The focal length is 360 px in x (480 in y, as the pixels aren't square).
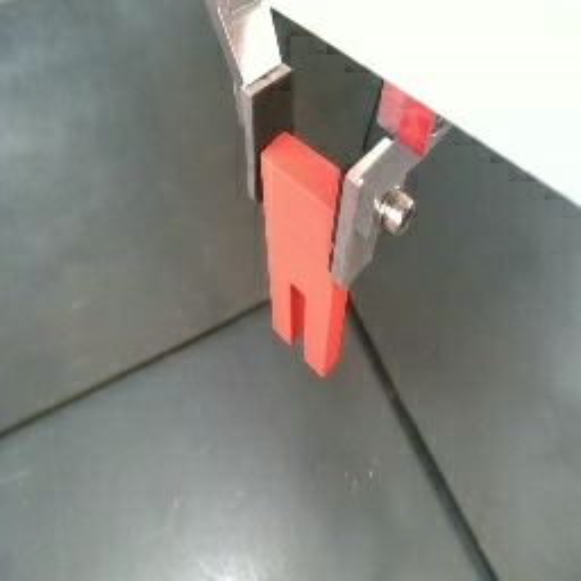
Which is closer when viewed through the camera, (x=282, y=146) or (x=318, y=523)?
(x=282, y=146)

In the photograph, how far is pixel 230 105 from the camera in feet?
0.913

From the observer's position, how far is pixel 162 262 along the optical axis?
0.281 metres

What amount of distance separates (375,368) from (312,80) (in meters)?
0.185

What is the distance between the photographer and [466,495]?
0.231m

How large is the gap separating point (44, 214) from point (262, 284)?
0.167 m

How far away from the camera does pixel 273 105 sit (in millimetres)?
138

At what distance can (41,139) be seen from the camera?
24.5cm

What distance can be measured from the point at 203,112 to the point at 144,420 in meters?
0.185

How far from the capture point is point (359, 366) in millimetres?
292

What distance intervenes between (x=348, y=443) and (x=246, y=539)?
3.46 inches

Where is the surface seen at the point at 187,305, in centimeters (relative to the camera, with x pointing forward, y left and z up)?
(29.1, 7.9, -0.7)

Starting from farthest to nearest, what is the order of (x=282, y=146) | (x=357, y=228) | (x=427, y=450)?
1. (x=427, y=450)
2. (x=282, y=146)
3. (x=357, y=228)

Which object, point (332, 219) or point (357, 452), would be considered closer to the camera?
point (332, 219)

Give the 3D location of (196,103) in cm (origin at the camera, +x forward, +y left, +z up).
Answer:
(27.1, 6.7, 10.9)

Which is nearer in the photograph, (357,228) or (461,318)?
(357,228)

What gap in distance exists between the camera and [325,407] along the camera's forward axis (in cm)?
27.7

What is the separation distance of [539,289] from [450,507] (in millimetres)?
124

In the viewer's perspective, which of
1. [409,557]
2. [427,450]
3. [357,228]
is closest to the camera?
[357,228]

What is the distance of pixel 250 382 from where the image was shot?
0.287 meters

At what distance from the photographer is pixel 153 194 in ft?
0.890

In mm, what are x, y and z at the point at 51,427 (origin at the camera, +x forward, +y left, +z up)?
(273, 180, -78)

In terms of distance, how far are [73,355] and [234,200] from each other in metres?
0.154
